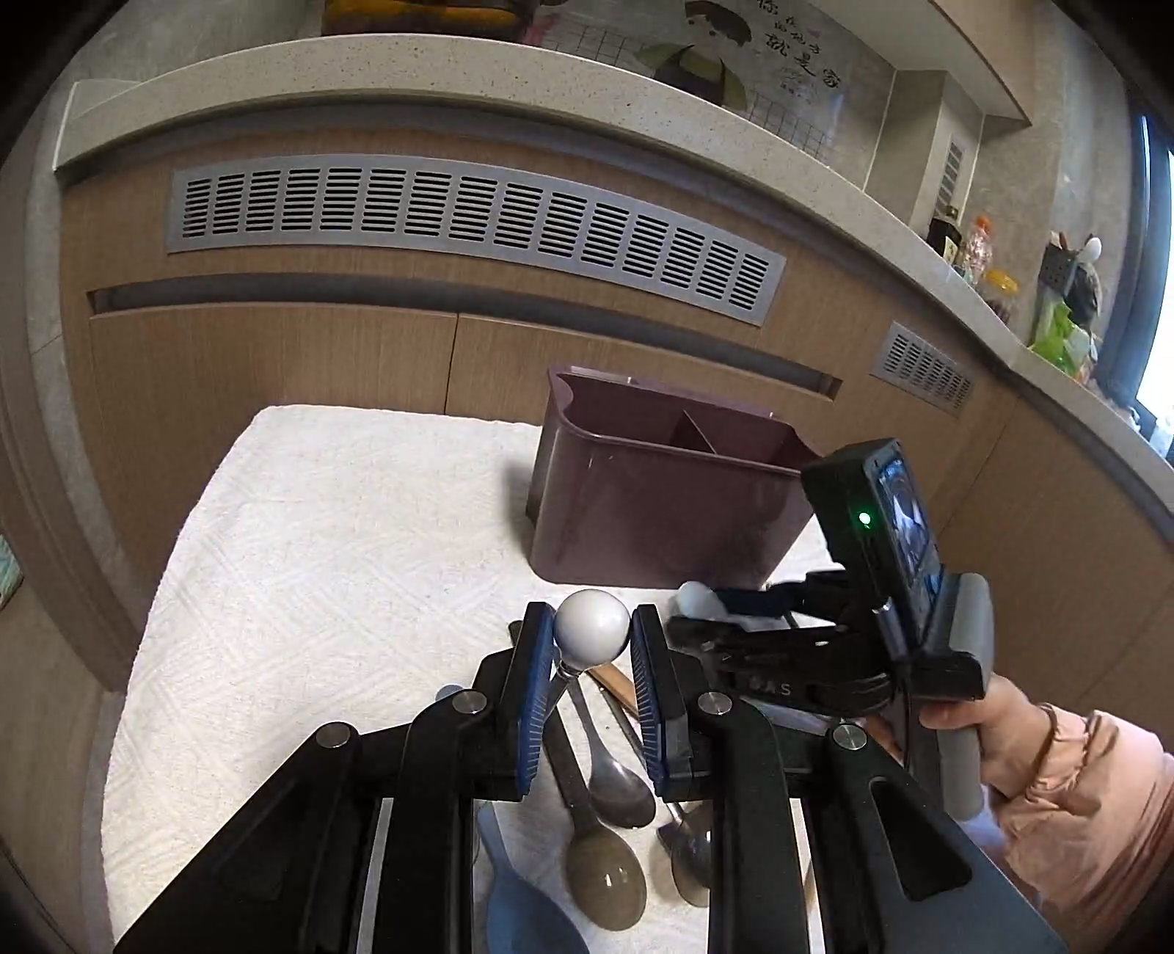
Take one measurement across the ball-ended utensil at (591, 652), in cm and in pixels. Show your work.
True span: about 1.5 cm
Edge pixels: (558, 649), (618, 655)
Span in pixels = sqrt((618 - 558)^2 + (655 - 649)^2) = 60 px
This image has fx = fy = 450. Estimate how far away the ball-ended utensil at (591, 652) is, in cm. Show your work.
Depth = focal length * true span / span in pixels = 450 * 1.5 / 60 = 11.2 cm
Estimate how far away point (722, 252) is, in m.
0.358
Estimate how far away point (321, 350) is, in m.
0.335
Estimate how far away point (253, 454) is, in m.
0.268
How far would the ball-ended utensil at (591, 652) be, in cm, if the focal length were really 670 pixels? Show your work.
Depth = focal length * true span / span in pixels = 670 * 1.5 / 60 = 16.8 cm
